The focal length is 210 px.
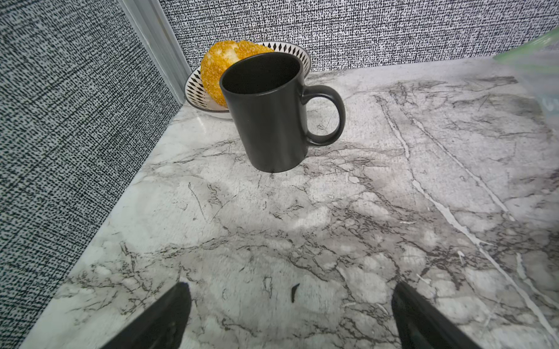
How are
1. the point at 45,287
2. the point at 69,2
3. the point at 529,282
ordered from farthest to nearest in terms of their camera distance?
1. the point at 69,2
2. the point at 45,287
3. the point at 529,282

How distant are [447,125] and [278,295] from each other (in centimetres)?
26.1

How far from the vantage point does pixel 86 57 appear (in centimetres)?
30.9

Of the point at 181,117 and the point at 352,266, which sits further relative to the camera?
the point at 181,117

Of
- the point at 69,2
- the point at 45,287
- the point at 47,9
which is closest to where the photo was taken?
the point at 45,287

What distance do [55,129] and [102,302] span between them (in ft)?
0.71

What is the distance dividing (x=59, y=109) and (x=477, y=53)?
64.8 cm

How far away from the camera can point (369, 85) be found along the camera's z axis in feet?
1.03

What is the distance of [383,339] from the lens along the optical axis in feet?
0.46

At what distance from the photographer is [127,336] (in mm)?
64

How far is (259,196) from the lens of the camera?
22.5 cm

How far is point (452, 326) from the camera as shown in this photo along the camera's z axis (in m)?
0.06

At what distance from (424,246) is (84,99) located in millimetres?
445

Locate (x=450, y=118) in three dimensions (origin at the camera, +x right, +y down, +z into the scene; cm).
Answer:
(21.1, -6.5, 24.8)

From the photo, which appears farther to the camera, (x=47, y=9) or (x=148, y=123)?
(x=148, y=123)

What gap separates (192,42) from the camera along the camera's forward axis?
0.42 metres

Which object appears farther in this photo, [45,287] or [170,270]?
[45,287]

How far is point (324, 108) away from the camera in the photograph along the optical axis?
0.30 metres

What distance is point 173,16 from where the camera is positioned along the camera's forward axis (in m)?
0.40

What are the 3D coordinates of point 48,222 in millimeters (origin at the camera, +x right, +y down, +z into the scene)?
(-270, 52, 255)

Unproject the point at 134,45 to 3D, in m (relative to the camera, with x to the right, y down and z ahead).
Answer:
(-0.252, -0.212, 0.373)

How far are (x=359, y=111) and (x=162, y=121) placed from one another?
1.197ft

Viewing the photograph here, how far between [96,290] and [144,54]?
36.8 centimetres
